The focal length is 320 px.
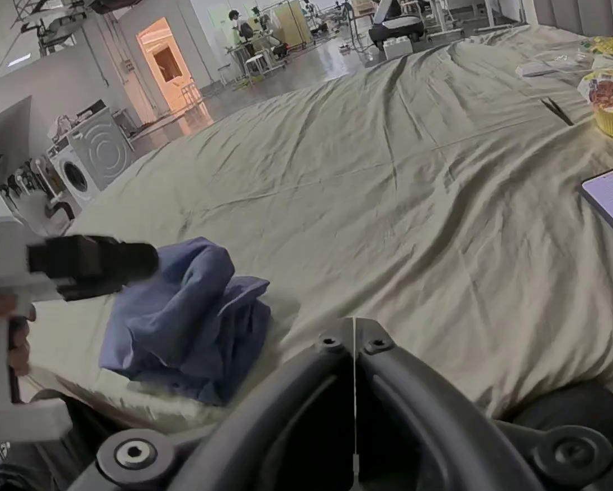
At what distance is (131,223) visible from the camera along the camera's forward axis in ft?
2.478

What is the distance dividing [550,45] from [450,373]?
884 millimetres

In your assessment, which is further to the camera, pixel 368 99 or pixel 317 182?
pixel 368 99

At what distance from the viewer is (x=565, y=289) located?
21.1 centimetres

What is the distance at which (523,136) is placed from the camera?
37.1cm

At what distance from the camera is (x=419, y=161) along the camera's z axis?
0.441m

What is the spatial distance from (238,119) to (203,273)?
972mm

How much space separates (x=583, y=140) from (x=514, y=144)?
4.15 inches

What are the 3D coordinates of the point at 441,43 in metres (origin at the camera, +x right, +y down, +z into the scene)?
(1.499, -2.275, 2.865)

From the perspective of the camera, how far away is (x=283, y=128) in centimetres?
81.1

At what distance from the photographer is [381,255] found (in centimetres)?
34.5

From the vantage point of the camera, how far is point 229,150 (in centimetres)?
85.1

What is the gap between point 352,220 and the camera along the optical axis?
1.340ft

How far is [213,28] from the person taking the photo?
19.367 feet

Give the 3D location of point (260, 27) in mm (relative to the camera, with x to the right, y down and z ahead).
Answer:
(-1094, -4359, 5410)

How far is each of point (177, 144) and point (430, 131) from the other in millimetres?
1116

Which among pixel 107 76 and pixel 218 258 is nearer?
pixel 218 258

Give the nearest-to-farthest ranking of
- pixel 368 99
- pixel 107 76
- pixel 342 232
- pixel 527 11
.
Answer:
pixel 342 232 → pixel 368 99 → pixel 527 11 → pixel 107 76

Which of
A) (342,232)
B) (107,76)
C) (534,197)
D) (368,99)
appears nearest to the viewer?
(534,197)

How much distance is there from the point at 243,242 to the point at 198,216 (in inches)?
7.35

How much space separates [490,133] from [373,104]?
33.9 centimetres

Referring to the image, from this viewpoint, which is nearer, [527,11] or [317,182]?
[317,182]

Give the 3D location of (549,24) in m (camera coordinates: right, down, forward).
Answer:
(0.817, -0.727, 0.667)
